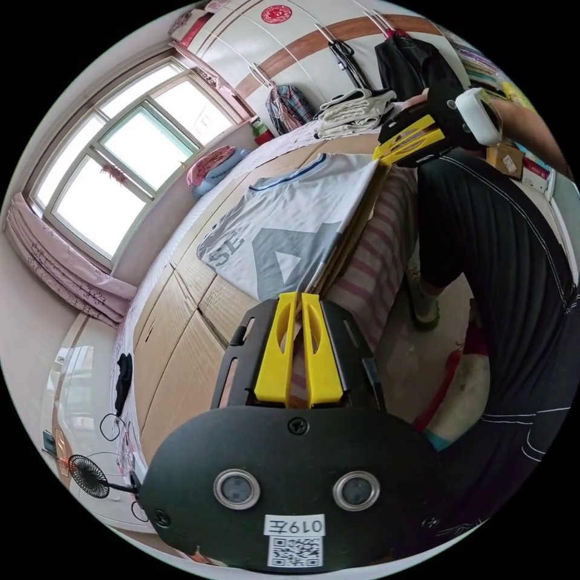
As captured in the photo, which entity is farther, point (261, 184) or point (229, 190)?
point (229, 190)

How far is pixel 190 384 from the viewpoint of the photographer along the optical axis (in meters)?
0.283

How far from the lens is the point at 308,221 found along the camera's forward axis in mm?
300

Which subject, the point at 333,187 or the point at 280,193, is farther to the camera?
the point at 280,193

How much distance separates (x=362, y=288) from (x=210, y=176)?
2127 millimetres

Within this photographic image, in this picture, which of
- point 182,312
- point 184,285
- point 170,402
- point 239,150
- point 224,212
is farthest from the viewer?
point 239,150

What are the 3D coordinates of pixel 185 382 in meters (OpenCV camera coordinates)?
(-0.227, 0.198, 0.295)

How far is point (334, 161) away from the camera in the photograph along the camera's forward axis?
32.4 cm

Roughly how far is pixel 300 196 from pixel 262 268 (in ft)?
0.621

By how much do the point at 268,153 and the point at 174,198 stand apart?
62.90 inches

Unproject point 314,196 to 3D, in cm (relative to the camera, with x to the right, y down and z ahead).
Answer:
(5.1, -19.6, 32.6)

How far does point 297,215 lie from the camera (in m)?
0.328

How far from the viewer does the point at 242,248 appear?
387mm

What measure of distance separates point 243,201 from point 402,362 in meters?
0.876

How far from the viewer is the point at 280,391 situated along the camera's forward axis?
62 mm

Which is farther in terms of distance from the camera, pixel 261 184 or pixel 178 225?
pixel 178 225

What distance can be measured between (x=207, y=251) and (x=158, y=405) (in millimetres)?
483

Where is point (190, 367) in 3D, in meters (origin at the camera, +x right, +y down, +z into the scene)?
(-0.214, 0.164, 0.307)

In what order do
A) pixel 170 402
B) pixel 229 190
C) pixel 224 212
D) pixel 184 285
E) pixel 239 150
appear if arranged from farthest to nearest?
pixel 239 150
pixel 229 190
pixel 224 212
pixel 184 285
pixel 170 402

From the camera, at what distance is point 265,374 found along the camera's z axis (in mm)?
69

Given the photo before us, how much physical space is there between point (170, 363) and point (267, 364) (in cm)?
46.2

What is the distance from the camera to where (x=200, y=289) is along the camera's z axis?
436mm

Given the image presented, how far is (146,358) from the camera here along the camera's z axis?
0.520 meters
